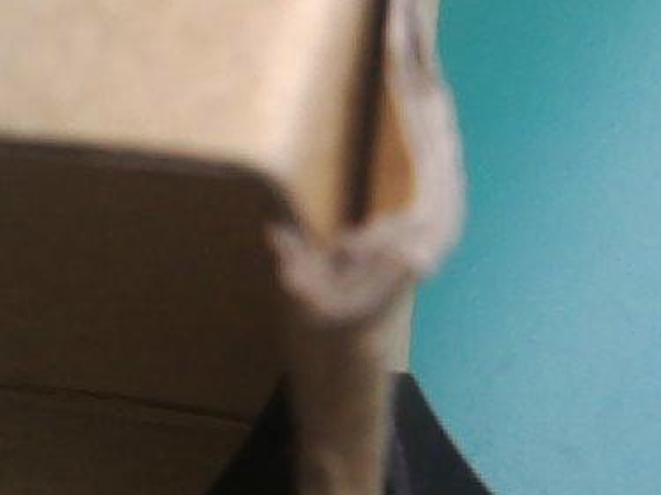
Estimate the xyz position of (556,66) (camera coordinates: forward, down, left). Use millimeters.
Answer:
(295, -62, -77)

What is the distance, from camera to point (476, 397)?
0.786 ft

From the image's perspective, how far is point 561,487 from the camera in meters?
0.227

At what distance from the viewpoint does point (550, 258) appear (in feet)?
0.851

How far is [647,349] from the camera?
244 millimetres

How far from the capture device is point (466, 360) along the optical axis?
0.802 ft

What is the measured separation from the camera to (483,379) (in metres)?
0.242

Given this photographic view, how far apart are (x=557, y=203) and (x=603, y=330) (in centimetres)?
4.3

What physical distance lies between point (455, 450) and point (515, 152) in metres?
0.196

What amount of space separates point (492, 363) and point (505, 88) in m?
0.099

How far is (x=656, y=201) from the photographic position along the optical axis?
0.874 feet

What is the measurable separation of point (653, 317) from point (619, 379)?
22 mm

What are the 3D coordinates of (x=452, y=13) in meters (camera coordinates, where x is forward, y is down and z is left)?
(0.311, -0.085, -0.044)

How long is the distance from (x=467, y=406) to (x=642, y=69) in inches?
5.30

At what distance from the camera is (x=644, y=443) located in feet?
0.757

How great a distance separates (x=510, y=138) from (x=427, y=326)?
2.87 inches

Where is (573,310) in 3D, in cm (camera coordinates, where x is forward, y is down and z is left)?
(25.1, 1.8, -7.0)

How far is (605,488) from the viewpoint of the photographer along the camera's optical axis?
22.6cm
